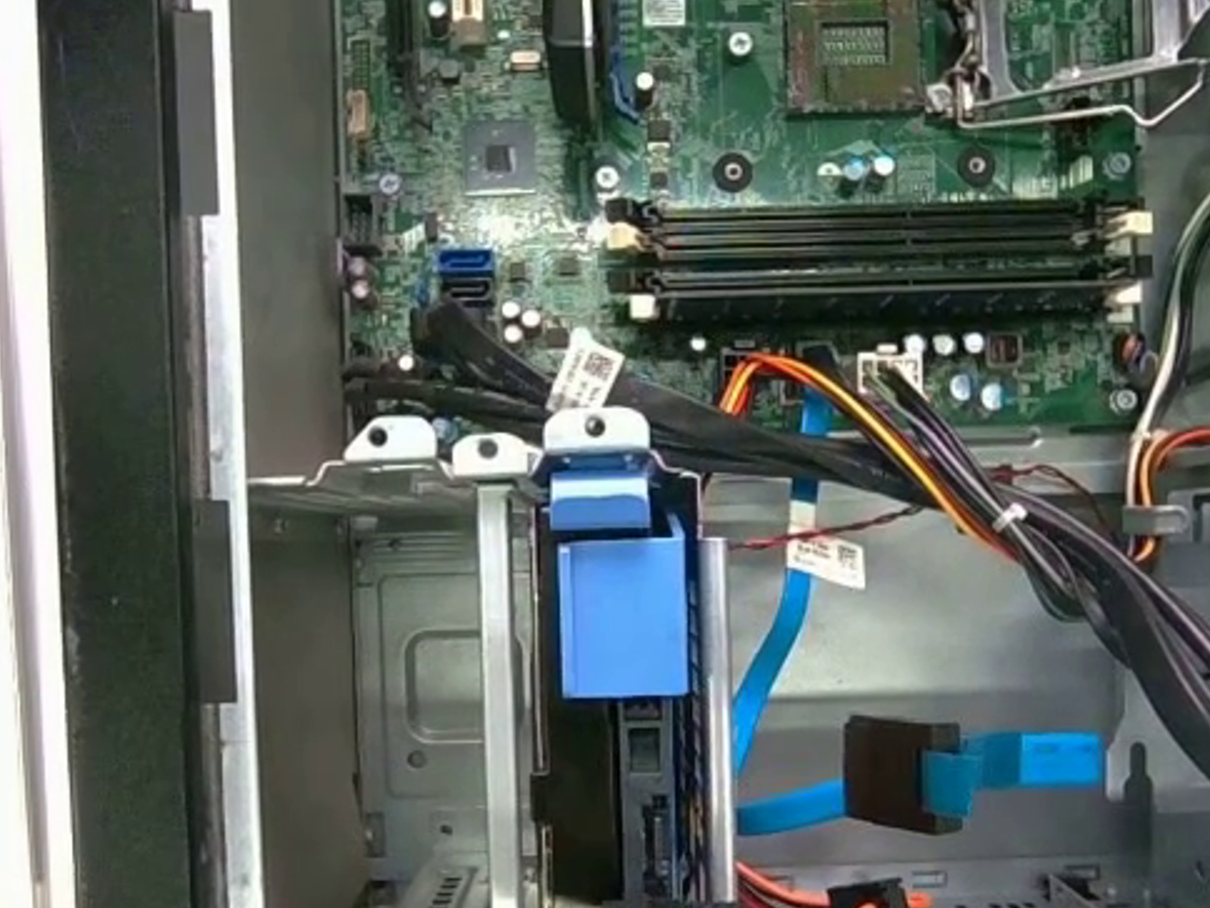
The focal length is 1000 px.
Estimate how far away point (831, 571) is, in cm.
26.3
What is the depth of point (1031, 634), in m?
0.326
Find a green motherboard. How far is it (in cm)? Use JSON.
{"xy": [758, 78], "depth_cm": 30.5}
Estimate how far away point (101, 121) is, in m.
0.148
